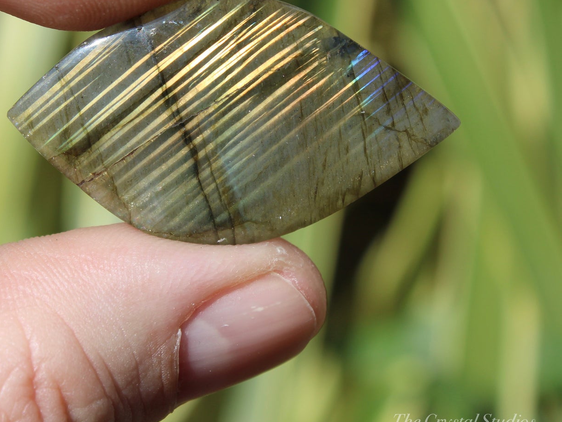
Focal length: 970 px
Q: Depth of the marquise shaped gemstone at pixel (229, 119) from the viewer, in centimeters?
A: 9.9cm
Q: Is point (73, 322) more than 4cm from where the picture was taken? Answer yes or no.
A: Yes
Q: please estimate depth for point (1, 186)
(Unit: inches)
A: 4.9in
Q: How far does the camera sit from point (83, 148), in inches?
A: 3.9in
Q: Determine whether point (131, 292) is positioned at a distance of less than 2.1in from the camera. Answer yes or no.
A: No
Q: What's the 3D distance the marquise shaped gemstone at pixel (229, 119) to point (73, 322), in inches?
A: 1.0in
